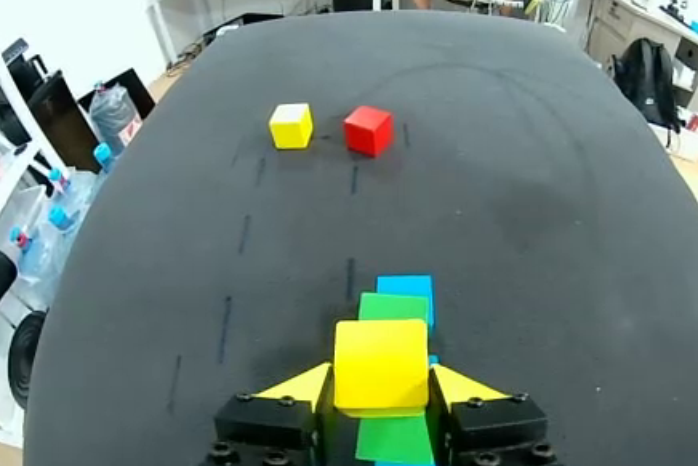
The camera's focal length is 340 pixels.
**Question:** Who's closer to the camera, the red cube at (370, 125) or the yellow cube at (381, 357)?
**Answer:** The yellow cube is nearer the lens.

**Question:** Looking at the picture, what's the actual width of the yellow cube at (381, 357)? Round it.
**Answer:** Looks like 3 cm.

